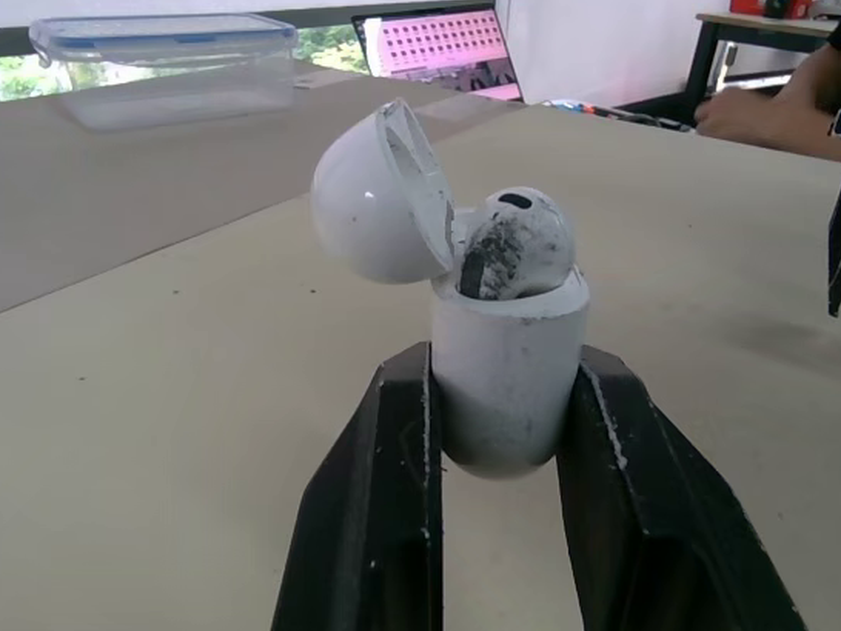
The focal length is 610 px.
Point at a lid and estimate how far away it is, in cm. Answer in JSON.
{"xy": [117, 37], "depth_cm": 45.8}
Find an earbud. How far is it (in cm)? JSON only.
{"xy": [522, 247], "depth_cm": 7.2}
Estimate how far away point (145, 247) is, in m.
0.311
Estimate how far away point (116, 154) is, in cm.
43.5
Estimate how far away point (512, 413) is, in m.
0.077
